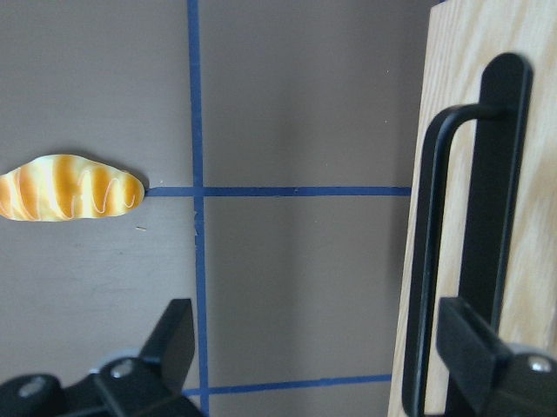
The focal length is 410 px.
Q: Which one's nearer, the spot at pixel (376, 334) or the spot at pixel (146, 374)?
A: Pretty sure it's the spot at pixel (146, 374).
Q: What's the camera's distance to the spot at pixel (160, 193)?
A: I'd estimate 40.4 centimeters.
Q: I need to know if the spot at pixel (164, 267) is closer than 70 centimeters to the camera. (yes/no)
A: Yes.
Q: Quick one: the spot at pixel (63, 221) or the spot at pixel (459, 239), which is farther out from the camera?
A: The spot at pixel (63, 221), by depth.
